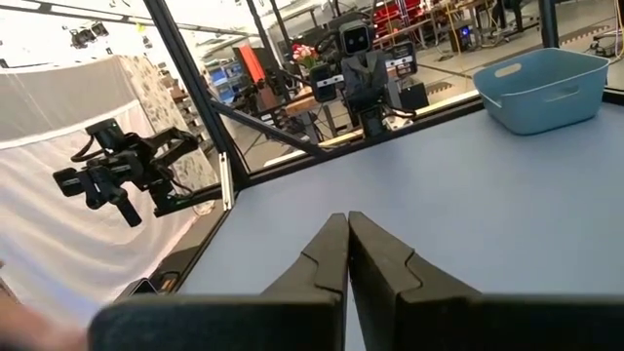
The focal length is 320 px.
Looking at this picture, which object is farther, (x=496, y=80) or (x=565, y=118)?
(x=496, y=80)

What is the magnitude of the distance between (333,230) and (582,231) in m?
0.336

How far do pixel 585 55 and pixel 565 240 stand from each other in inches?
14.82

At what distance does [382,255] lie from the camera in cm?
7.2

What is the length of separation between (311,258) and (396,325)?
0.073ft

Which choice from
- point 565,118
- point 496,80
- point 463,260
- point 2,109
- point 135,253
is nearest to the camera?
point 463,260

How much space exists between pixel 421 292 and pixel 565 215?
1.202 ft

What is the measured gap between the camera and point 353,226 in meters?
0.091

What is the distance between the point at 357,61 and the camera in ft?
1.792

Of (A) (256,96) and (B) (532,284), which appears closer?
(B) (532,284)

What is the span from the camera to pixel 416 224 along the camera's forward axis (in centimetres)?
41.4

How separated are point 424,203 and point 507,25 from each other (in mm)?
4808

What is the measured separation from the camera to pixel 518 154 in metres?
0.471

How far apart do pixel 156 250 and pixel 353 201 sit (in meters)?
2.703

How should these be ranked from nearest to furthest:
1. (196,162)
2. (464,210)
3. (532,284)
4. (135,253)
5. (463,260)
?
1. (532,284)
2. (463,260)
3. (464,210)
4. (135,253)
5. (196,162)

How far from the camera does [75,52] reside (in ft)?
10.219

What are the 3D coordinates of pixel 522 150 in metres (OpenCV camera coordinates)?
(0.316, -0.041, 0.478)

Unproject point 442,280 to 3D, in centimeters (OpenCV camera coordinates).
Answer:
(2.5, 2.0, 6.2)

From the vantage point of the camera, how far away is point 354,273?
91 millimetres

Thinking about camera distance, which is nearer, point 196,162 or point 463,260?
point 463,260

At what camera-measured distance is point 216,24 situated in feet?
12.559

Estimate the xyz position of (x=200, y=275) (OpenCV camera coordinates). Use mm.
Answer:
(-183, 157, 505)

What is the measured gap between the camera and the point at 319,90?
1.893 feet
